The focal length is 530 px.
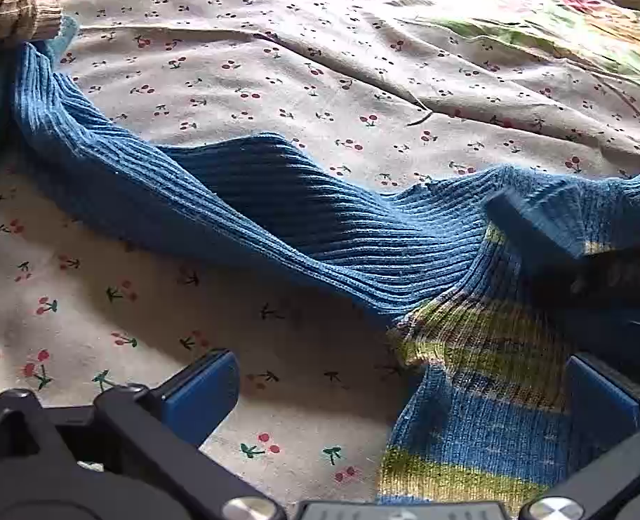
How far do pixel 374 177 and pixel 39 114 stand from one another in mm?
217

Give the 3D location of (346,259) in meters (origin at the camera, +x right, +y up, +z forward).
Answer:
(0.012, 0.000, 0.230)

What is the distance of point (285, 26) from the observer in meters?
0.433

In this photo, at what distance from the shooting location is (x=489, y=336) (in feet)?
0.717

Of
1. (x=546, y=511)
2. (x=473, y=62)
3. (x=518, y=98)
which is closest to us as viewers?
(x=546, y=511)

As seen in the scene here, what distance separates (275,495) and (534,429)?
0.350 feet

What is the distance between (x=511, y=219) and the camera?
0.233 meters

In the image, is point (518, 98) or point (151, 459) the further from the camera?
point (518, 98)

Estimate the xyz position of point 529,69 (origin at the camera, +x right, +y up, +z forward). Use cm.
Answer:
(21.5, 20.0, 48.9)

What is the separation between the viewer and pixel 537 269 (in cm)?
22.1

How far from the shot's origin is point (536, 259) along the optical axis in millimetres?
223

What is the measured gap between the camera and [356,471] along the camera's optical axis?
179 millimetres

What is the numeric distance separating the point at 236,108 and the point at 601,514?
1.043 ft

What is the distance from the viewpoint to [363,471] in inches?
7.10

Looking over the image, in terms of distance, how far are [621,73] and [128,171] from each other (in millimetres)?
562

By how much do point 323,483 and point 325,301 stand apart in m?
0.091

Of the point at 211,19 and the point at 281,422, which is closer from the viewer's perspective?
the point at 281,422

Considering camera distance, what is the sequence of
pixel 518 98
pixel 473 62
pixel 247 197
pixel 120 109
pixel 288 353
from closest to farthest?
pixel 288 353, pixel 247 197, pixel 120 109, pixel 518 98, pixel 473 62

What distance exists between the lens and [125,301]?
22.1 cm

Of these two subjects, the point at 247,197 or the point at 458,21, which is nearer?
the point at 247,197

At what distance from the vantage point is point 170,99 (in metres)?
0.337

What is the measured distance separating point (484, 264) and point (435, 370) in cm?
6.4

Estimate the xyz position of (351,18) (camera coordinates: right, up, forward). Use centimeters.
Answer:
(2.6, 24.9, 50.0)
